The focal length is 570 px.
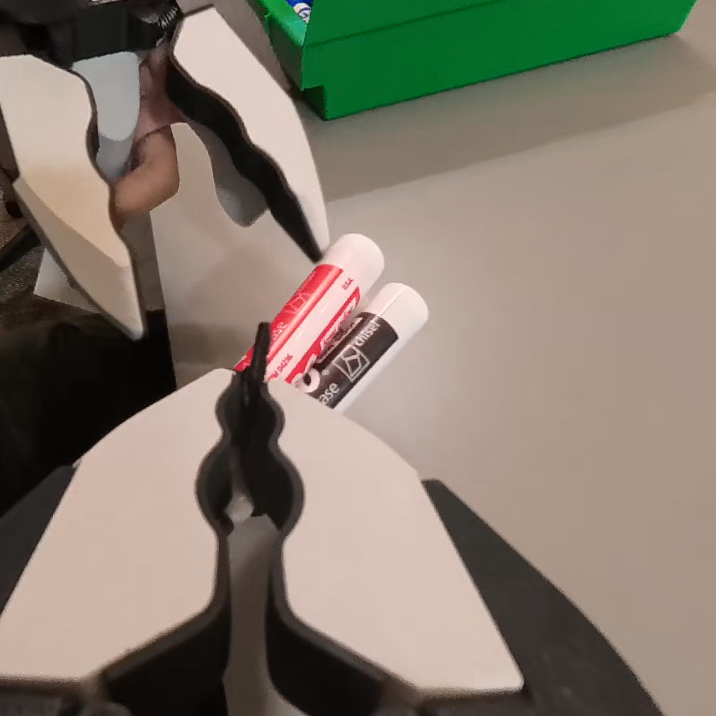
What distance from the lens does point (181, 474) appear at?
0.090 m

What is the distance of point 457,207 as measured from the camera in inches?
13.49

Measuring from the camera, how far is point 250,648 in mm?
179

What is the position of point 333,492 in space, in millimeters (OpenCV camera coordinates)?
(-5, 22, 92)

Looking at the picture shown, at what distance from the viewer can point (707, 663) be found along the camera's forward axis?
19.2 cm

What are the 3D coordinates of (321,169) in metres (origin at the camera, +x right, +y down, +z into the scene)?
(-0.029, -0.112, 0.363)

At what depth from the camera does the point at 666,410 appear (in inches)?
10.14

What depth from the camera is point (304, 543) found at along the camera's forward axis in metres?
0.081

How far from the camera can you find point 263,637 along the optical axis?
18.2 cm

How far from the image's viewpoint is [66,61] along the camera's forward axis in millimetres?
181

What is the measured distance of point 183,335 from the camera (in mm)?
269

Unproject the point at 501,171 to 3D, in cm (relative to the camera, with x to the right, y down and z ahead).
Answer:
(7.5, -10.4, 36.5)
